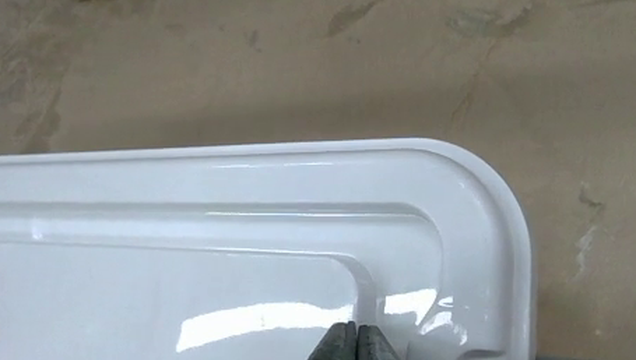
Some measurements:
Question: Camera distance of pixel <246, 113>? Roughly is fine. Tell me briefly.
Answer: From the viewpoint of this photo, pixel <246, 113> is 38 cm away.

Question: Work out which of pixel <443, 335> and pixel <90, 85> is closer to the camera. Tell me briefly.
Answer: Comparing pixel <443, 335> and pixel <90, 85>, the smaller distance from the camera belongs to pixel <443, 335>.

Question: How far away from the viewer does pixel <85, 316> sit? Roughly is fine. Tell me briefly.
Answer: In camera coordinates, pixel <85, 316> has a depth of 20 cm.

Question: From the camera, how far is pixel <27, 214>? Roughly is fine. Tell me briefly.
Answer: The distance between the lens and pixel <27, 214> is 22 cm.

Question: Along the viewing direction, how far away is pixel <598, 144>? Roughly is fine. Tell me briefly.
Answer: Looking through the camera, pixel <598, 144> is about 28 cm away.

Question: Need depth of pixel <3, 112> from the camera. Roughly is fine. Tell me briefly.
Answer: Seen from the camera, pixel <3, 112> lies at a depth of 49 cm.

